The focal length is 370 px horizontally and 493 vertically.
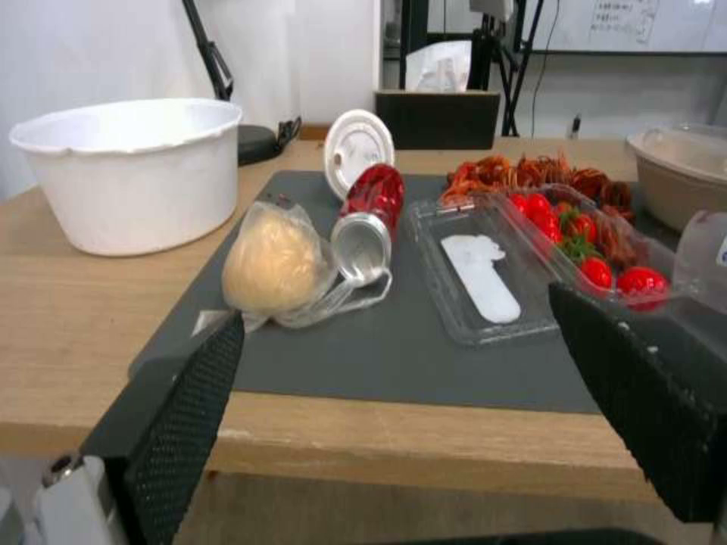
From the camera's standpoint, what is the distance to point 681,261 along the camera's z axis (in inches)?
12.06

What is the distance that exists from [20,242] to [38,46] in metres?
0.56

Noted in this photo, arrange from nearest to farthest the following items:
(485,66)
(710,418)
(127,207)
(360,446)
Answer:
(710,418), (360,446), (127,207), (485,66)

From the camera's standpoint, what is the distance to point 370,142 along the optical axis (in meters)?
0.46

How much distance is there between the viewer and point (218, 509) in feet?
3.44

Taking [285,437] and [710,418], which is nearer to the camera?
[710,418]

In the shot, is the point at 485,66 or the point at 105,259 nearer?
the point at 105,259

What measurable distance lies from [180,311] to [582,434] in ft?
1.02

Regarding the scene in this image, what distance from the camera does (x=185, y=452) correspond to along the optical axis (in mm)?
83

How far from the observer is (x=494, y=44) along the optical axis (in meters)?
1.94

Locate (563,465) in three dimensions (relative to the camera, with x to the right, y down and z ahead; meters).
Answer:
(0.113, 0.080, 0.203)

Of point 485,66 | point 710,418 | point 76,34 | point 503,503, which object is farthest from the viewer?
point 485,66

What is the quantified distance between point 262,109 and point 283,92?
56mm

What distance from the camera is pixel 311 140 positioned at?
762 mm

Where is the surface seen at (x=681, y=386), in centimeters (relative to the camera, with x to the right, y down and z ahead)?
(6.2, 1.6, 7.0)

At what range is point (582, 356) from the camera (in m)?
0.10

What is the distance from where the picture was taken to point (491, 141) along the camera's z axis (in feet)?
2.31

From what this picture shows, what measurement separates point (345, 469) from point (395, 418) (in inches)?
1.51

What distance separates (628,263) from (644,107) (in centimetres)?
298.2

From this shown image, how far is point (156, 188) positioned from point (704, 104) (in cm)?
353.8

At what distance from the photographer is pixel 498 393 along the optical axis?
0.799 feet

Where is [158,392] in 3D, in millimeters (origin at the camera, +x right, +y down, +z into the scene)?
(-44, 19, 79)

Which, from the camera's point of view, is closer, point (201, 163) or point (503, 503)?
point (201, 163)
